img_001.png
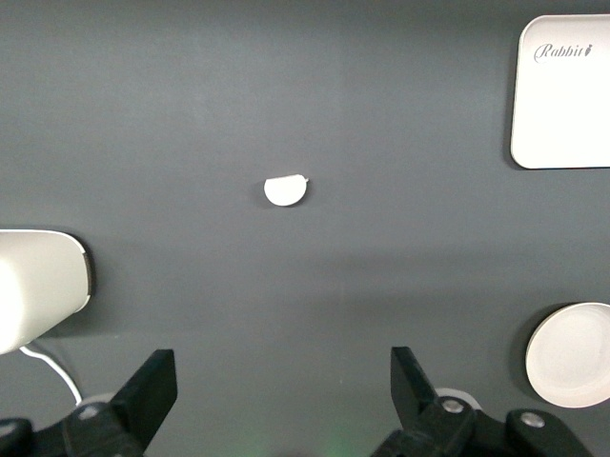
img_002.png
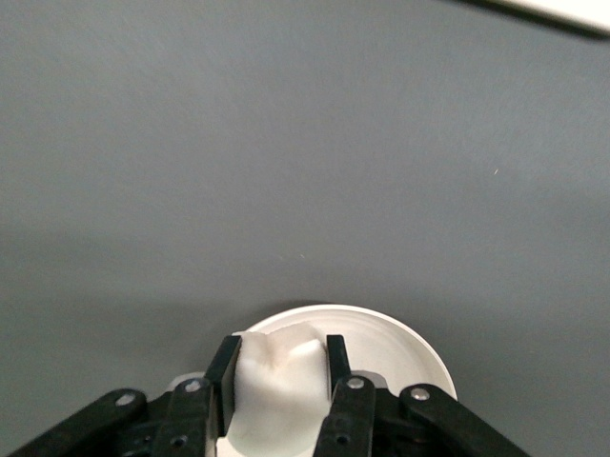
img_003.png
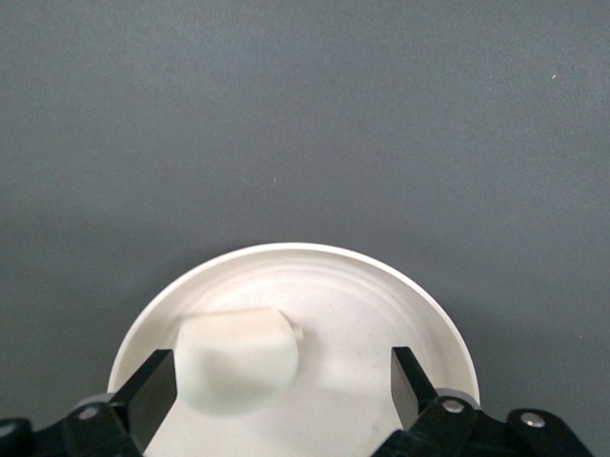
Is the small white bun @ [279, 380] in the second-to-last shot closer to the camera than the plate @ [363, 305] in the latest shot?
Yes
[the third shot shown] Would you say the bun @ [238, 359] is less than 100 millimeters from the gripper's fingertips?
Yes
